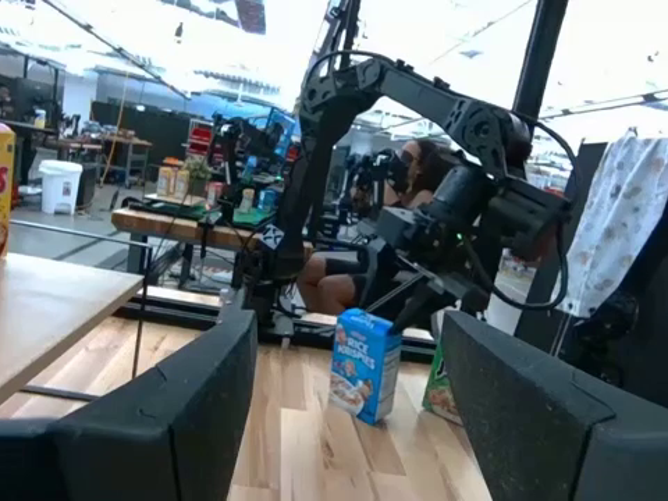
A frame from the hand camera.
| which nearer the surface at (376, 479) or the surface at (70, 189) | the surface at (376, 479) |
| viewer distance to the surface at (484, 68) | 4559 mm |
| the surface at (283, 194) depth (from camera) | 722 mm |
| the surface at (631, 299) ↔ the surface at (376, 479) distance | 603 mm |
